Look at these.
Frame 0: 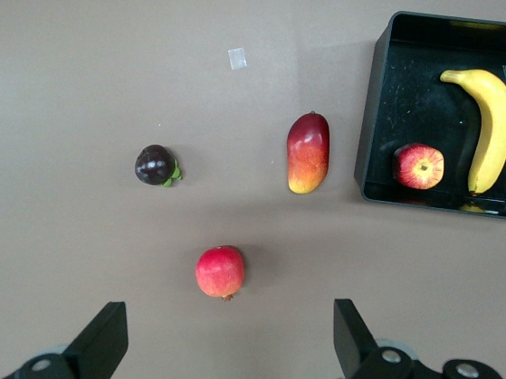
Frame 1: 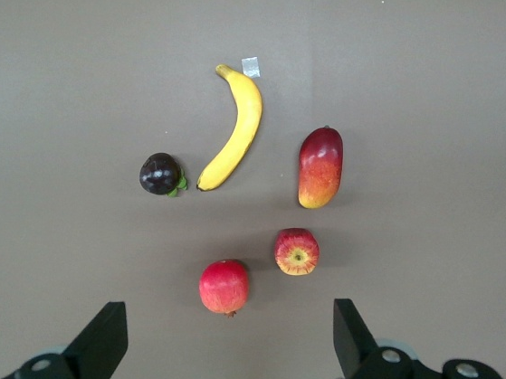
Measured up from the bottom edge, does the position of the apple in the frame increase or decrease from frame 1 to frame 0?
Increase
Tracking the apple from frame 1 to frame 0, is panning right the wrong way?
No
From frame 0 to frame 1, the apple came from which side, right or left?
Right
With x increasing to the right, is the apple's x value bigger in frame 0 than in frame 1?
Yes
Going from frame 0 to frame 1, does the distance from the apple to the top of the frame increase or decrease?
Increase
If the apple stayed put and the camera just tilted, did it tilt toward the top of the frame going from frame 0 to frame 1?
Yes
